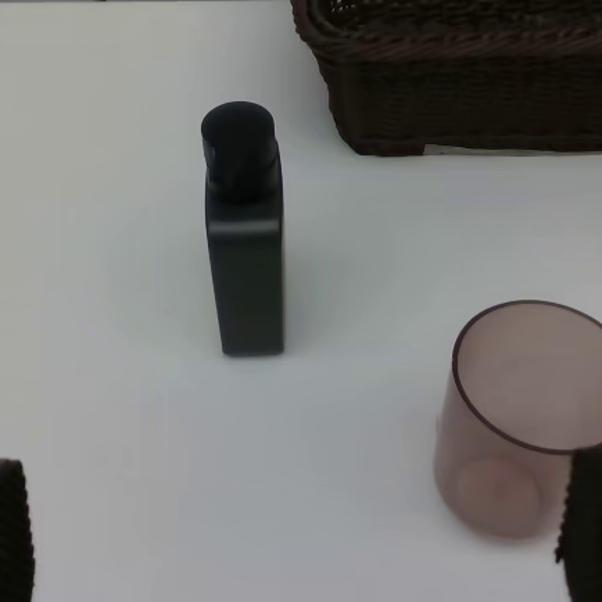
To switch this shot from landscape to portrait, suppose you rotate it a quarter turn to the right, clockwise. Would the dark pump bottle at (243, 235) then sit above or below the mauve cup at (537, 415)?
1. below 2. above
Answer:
2
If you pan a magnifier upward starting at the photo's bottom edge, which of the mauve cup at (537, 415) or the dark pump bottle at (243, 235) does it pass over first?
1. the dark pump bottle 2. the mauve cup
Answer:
2
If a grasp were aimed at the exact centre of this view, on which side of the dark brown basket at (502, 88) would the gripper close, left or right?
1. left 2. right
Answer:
1
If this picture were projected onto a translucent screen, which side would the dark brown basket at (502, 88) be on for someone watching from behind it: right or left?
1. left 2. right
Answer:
1
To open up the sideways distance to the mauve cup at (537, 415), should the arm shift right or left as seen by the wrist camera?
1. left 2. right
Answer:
1
